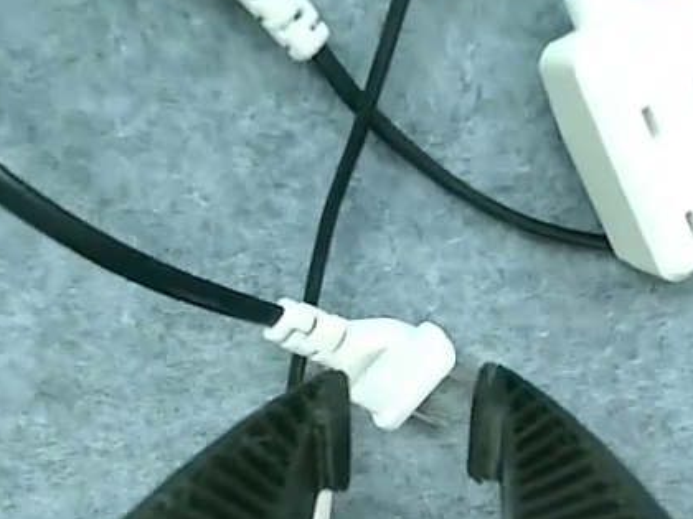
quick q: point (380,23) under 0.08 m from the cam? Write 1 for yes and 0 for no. 0
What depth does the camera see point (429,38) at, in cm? 14.8
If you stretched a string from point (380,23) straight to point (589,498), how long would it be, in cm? 9.7
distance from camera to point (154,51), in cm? 15.2
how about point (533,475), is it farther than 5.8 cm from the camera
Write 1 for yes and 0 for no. 1
